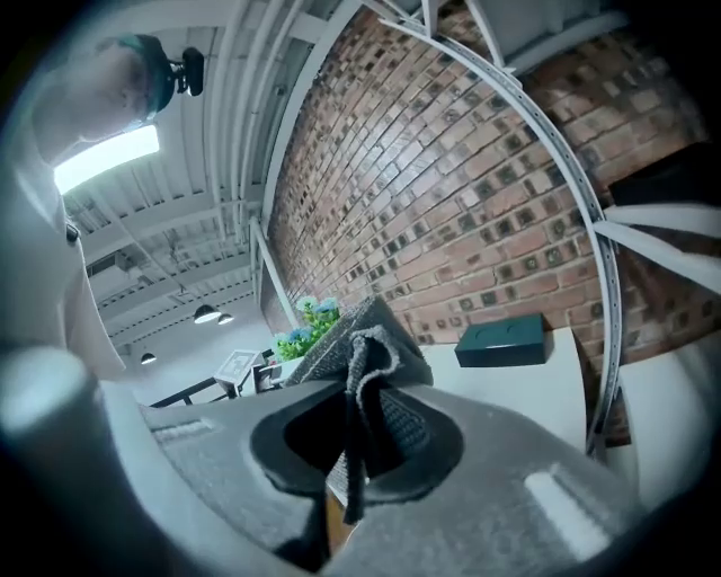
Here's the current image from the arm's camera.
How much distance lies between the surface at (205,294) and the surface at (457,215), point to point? Around 5.240 m.
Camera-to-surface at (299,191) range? Around 1.074 m.
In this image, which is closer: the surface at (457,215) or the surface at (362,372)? The surface at (362,372).
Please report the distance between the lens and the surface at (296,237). Around 1.327 m.
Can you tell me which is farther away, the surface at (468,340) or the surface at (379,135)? The surface at (379,135).
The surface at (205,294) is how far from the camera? Around 3.442 m.
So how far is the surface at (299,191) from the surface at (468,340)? Around 1.307 m.
